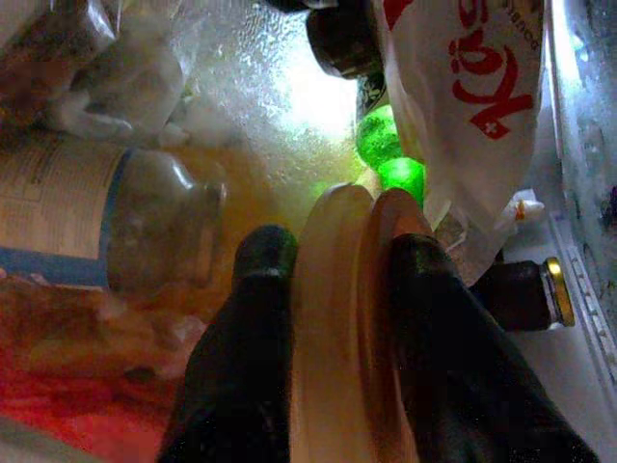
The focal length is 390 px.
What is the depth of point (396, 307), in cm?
7.9
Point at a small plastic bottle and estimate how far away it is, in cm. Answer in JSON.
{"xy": [114, 217], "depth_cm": 18.4}
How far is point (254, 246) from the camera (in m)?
0.089
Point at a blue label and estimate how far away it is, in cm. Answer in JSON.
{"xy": [59, 269], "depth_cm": 18.3}
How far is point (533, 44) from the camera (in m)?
0.237
